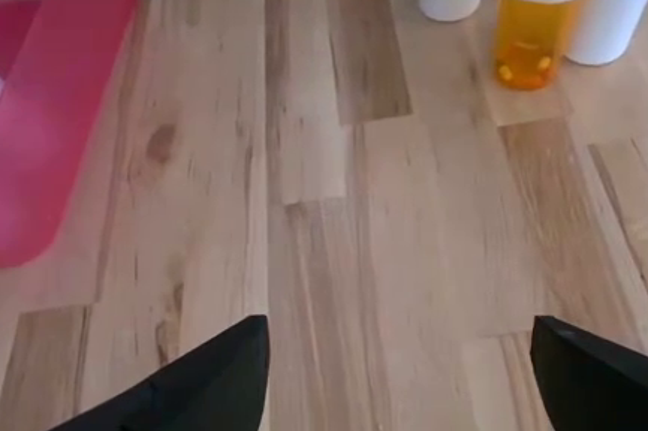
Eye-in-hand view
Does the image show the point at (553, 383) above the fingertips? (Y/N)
N.
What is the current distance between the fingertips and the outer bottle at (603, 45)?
24.7 cm.
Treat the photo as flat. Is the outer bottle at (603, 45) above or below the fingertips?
Above.
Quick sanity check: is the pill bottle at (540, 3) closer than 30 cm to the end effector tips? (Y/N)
Y.
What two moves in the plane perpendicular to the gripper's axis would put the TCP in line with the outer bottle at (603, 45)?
12.7 cm to the right, 6.9 cm up.
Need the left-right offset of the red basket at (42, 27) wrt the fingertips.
17.8 cm to the left.
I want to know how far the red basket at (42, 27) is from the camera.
25.3 cm.
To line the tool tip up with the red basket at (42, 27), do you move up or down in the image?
Up.
